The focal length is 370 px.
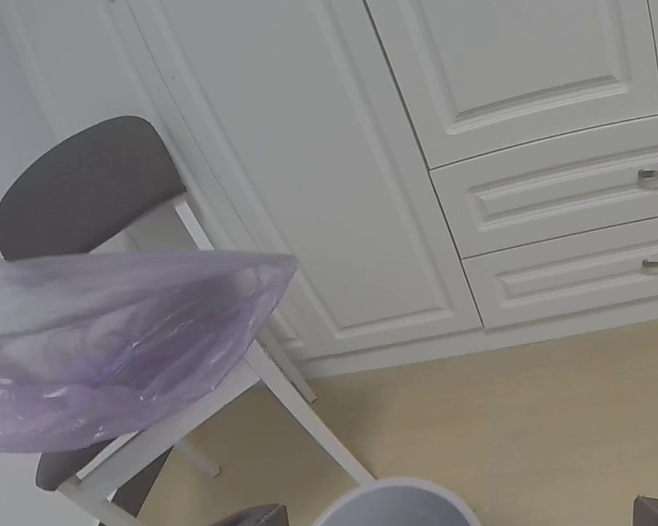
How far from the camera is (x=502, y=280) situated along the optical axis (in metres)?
0.68

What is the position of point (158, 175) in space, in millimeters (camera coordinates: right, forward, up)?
(-333, 737, 170)

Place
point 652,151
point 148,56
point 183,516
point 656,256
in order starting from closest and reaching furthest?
1. point 652,151
2. point 656,256
3. point 148,56
4. point 183,516

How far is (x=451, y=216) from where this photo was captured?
0.65 metres

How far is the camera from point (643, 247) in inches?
20.62

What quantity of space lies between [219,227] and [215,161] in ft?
0.48

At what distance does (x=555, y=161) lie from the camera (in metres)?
0.53

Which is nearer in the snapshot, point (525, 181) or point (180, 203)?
point (525, 181)

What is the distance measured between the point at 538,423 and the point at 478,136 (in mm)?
519

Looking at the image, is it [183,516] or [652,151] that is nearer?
[652,151]

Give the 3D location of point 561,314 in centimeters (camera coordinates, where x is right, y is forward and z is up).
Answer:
(47.1, 66.3, -9.7)

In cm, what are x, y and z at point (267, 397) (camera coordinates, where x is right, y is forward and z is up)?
(-19.5, 109.5, -38.6)

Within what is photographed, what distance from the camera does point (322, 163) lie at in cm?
68.4

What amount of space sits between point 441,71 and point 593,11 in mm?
242

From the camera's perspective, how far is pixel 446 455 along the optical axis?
622 mm

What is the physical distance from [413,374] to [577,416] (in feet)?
1.33

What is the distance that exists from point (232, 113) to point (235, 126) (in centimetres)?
2.4

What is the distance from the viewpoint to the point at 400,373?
0.89 meters

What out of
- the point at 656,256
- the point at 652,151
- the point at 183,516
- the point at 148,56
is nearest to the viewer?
the point at 652,151

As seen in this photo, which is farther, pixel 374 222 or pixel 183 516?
pixel 183 516

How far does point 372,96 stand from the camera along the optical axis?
1.944 ft

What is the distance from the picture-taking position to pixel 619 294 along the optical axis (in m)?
0.59

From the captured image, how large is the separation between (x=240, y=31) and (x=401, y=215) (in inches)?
16.70
